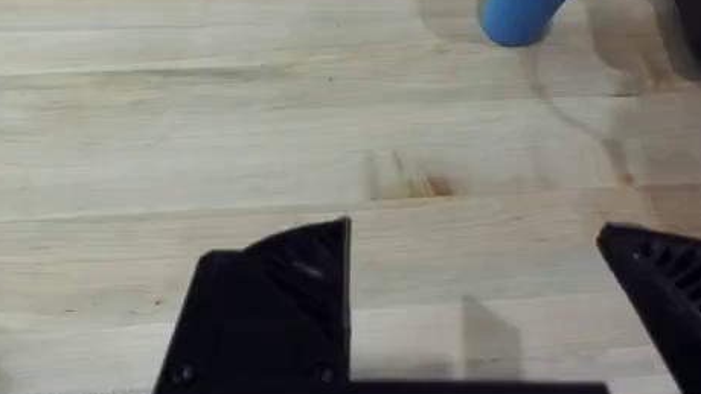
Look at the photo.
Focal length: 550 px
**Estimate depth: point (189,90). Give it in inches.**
19.9 inches

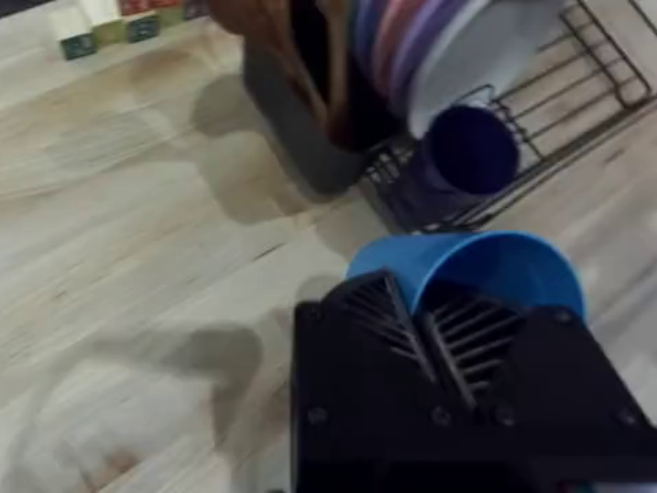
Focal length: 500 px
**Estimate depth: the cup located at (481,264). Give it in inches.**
8.6 inches

